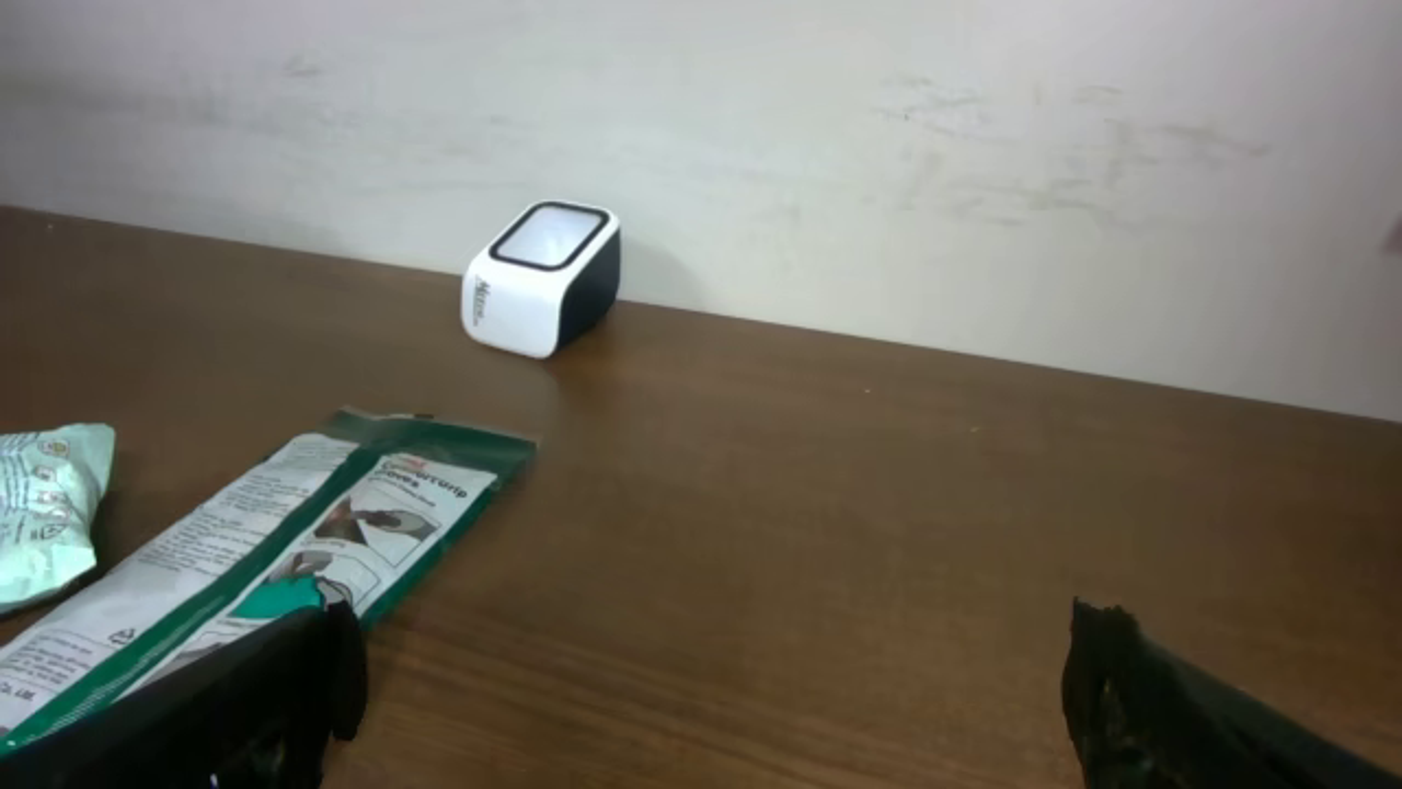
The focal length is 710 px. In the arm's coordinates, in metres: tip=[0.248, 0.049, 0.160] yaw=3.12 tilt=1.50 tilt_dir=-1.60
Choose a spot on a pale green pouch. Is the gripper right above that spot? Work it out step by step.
Pale green pouch: pixel (55, 463)
Where the gripper would land: below the picture
Gap right in the picture ~ -0.281 m
Gap up in the picture ~ 0.195 m
Picture right, in the arm's axes = (cos(yaw), sin(yaw)) = (cos(3.12), sin(3.12)) = (-1.000, 0.022)
Picture up, in the arm's axes = (-sin(yaw), cos(yaw)) = (-0.022, -1.000)
Move = gap right * picture right + gap up * picture up = -0.281 * (-1.000, 0.022) + 0.195 * (-0.022, -1.000) = (0.277, -0.201) m
Goal = tip + move = (0.248, 0.049) + (0.277, -0.201) = (0.525, -0.152) m
Distance to move = sqrt(0.277**2 + (-0.201)**2) = 0.342 m
Lined up (within 0.02 m)? 0.342 >= 0.02, so no
